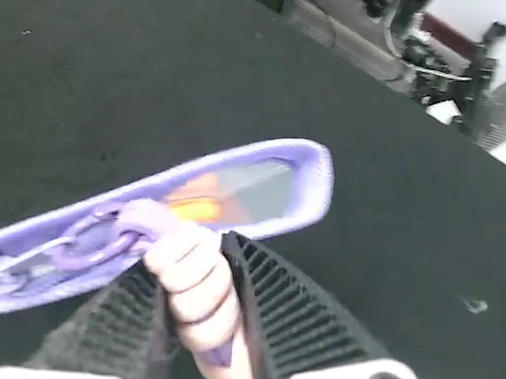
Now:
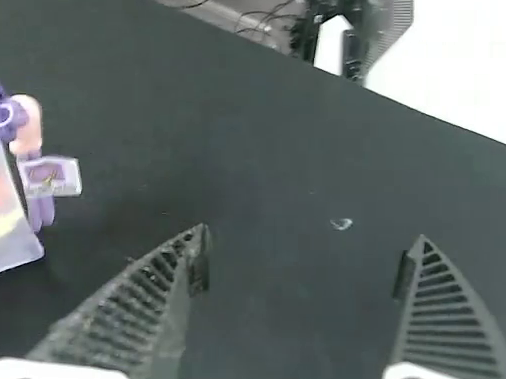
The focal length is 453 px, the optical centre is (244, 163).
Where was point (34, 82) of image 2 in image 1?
[195, 85]
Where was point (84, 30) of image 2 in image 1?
[248, 48]
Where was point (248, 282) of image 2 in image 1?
hidden
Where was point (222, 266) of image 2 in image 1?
hidden
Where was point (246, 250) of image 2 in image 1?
[369, 305]
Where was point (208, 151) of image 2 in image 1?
[344, 190]
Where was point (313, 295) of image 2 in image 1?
[434, 377]
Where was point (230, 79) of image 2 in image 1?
[377, 125]
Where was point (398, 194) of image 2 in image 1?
out of view
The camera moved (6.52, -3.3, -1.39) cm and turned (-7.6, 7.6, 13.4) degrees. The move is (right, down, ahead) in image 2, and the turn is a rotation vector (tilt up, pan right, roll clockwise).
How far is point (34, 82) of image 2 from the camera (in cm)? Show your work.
Match in image 1: (195, 85)
Lens distortion: small
Without the rotation = (195, 85) rotated by (7.6, -7.6, -13.4) degrees = (106, 41)
Shift in x = 106 - 34 = 72 px
Pixels from centre = 106 - 244 = -138 px
Depth = (focal length × move right - pixels from centre × move ahead) / shift = (453 × 6.52 - (-138) × (-1.39)) / 72 = (2953.56 - 191.82) / 72 = 2761.74 / 72 = 38.4 cm
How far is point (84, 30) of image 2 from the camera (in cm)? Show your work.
Match in image 1: (248, 48)
Lens distortion: small
Without the rotation = (248, 48) rotated by (7.6, -7.6, -13.4) degrees = (151, -10)
Shift in x = 151 - 84 = 67 px
Pixels from centre = 151 - 244 = -93 px
Depth = (focal length × move right - pixels from centre × move ahead) / shift = (453 × 6.52 - (-93) × (-1.39)) / 67 = (2953.56 - 129.27) / 67 = 2824.29 / 67 = 42.2 cm
